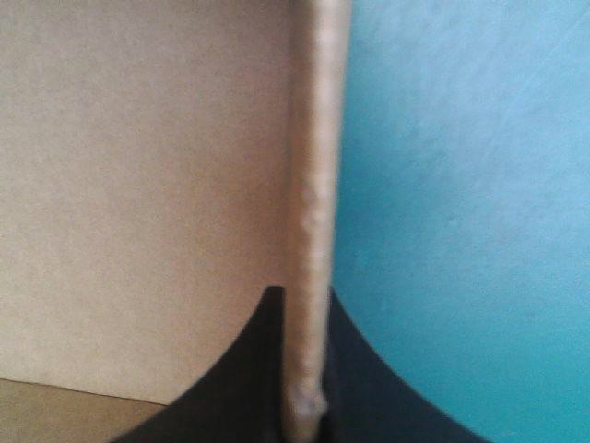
**Question:** How far does the camera sit from point 563,230 (centimeters)? No need to be exact.
**Answer:** 17

**Question:** Is point 397,113 at a shallower depth than point 363,425?
**Answer:** nope

**Question:** Which is farther from the spot the photo was taken from, point 477,251 or point 252,408?
**Answer:** point 477,251

**Question:** Depth to point 401,183, please. In centimeters, please. No need to be exact.
**Answer:** 17

**Question:** How far into the scene is point 577,313, counting from the camera (centimeters)? No need to be exact.
**Answer:** 17

